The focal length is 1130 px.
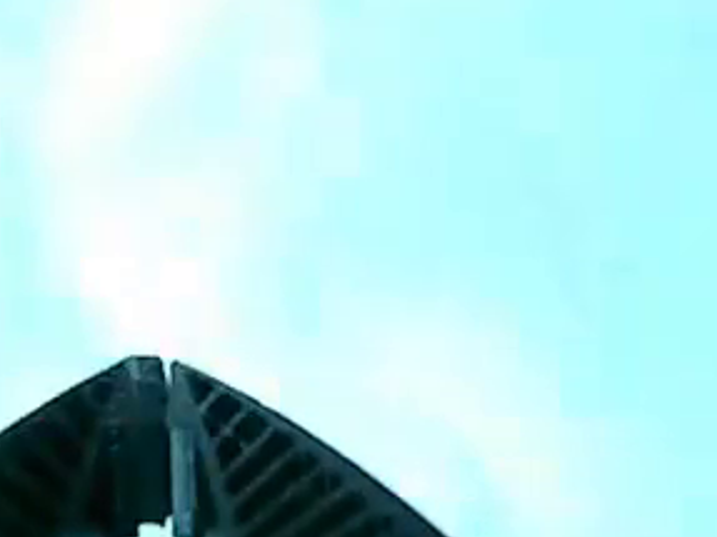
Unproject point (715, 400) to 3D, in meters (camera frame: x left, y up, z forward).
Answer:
(-0.059, -0.022, 0.204)

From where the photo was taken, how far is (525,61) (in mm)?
187

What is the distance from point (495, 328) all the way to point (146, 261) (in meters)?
0.059

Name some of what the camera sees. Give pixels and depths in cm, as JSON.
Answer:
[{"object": "white cloth", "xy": [440, 193], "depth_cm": 18.9}]

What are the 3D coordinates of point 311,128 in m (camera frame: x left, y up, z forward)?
(0.008, 0.023, 0.183)

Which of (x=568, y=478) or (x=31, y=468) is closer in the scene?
(x=31, y=468)

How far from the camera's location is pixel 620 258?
7.72 inches

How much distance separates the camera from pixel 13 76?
0.567 ft

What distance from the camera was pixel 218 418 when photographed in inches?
4.66

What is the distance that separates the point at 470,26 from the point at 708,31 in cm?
3.9

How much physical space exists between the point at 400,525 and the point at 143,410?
0.032 metres

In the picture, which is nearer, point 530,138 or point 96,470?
point 96,470

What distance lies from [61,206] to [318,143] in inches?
1.68

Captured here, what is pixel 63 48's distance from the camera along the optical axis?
0.569 feet

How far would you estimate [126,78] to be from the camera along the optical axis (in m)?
0.176

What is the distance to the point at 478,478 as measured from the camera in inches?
7.82

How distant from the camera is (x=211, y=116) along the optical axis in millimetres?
179
